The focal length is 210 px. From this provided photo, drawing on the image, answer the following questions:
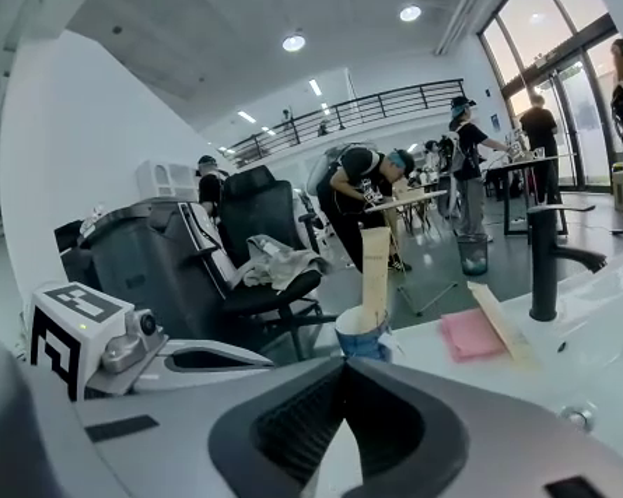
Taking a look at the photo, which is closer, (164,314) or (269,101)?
(164,314)

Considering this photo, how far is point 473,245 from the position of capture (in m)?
1.194

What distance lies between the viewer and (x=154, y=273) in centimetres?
88.8

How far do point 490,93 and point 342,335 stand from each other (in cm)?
666.2

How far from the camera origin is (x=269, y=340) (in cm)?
137.5

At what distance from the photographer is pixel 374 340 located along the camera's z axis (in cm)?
24.3

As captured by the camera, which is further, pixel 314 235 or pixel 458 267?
pixel 458 267

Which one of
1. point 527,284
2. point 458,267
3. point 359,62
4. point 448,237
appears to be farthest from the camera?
point 359,62

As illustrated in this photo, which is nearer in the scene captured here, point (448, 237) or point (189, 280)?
point (189, 280)

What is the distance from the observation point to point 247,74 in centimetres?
471.7

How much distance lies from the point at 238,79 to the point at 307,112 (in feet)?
6.826

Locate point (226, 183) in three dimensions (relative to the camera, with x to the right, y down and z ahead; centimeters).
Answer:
(-58.6, -43.8, 140.0)

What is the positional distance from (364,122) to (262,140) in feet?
9.269

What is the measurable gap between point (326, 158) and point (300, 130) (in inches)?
174.27

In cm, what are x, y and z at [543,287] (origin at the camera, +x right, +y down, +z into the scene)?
(32.9, 5.4, 18.9)

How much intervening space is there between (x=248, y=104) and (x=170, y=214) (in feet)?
18.891

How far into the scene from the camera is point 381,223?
159.9 centimetres

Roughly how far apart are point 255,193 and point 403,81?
594.3cm

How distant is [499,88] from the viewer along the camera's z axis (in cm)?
310.5

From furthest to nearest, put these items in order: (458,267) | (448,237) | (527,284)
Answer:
(448,237)
(458,267)
(527,284)

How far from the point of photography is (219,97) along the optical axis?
16.536 ft

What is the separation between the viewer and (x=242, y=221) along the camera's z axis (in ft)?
4.561

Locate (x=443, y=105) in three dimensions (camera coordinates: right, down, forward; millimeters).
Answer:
(3408, -4014, 4422)
